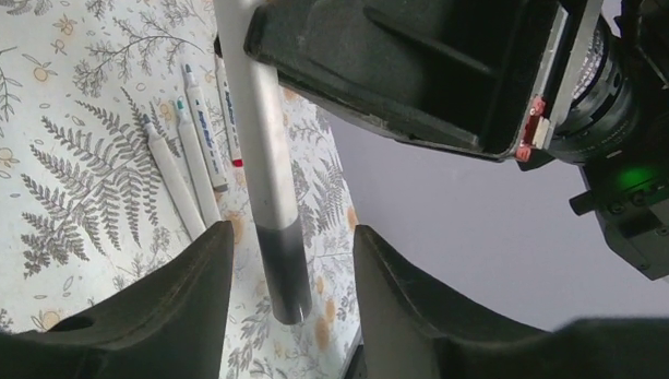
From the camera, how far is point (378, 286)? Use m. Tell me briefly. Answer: Approximately 0.098 m.
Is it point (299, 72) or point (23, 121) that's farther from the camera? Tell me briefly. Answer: I'd go with point (23, 121).
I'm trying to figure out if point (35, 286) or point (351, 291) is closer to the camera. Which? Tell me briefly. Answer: That's point (35, 286).
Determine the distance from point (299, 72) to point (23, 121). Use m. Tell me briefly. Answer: They're about 0.208 m apart.
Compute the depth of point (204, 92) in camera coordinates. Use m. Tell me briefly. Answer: Approximately 0.414 m.
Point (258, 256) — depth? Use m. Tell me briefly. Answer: The depth is 0.450 m.
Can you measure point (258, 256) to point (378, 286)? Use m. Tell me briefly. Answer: The distance is about 0.364 m.
